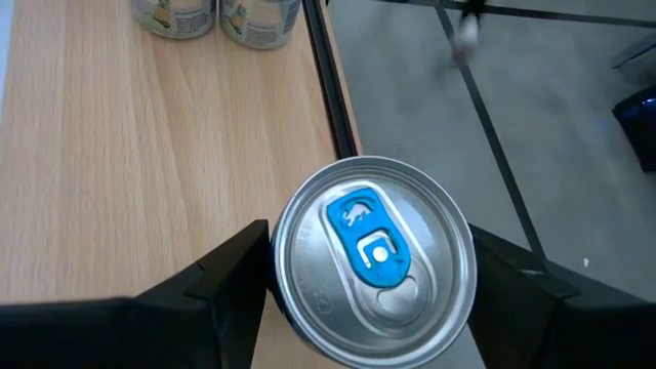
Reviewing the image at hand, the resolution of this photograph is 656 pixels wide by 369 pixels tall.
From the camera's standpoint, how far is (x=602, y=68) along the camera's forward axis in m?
2.246

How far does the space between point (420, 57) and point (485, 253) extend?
1850mm

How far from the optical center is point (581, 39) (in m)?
2.304

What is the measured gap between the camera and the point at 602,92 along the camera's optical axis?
214.6 cm

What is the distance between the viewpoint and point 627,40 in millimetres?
2486

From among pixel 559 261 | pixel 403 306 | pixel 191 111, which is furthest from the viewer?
pixel 559 261

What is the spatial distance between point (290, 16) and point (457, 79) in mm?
1754

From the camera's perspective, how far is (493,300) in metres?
0.080

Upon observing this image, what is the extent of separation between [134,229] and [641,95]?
9.133ft

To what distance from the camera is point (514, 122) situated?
5.868ft

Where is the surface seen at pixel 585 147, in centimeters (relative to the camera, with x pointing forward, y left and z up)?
(189.9, -148.8, 20.8)

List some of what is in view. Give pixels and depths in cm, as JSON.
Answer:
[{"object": "soda can", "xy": [372, 249], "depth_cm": 8.4}, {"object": "wooden shelf", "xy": [123, 154], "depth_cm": 20.0}]

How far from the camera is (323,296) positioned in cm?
8.0

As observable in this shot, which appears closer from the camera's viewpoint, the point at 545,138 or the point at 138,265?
the point at 138,265

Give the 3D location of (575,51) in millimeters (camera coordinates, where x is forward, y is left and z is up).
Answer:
(2222, -1673, 885)

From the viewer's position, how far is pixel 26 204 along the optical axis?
176mm

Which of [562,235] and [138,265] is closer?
[138,265]

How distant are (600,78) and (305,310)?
2.887 meters
